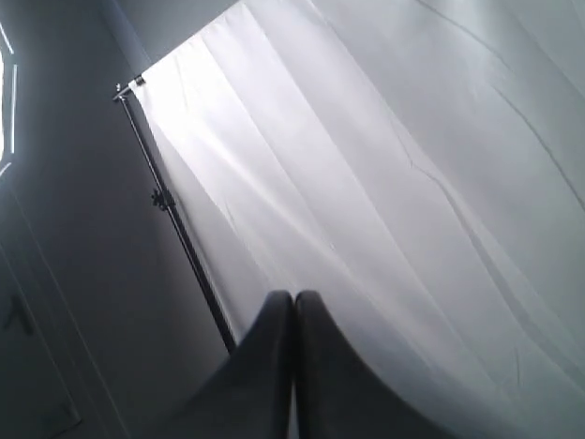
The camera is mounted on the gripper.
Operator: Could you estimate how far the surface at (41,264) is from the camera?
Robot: Roughly 1.114 meters
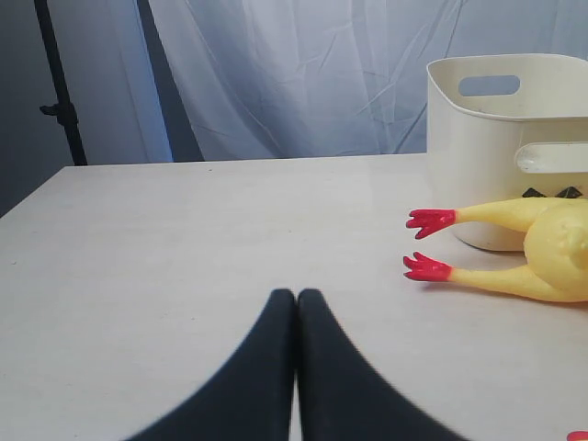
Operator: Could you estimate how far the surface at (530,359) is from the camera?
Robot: Roughly 0.342 meters
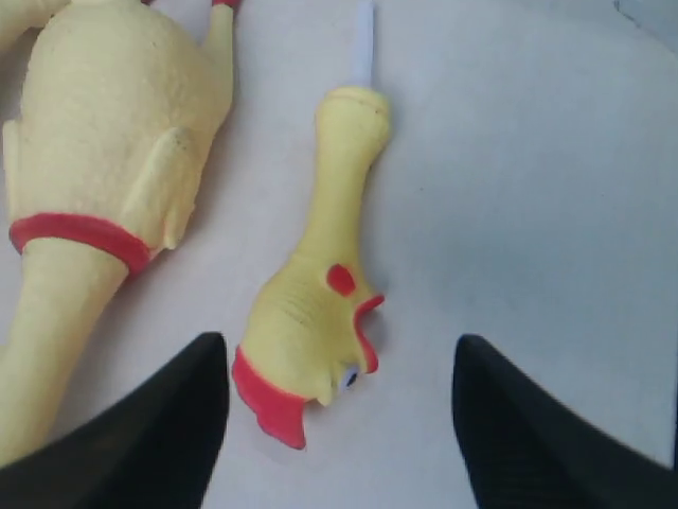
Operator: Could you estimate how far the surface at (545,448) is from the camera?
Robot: Roughly 0.074 meters
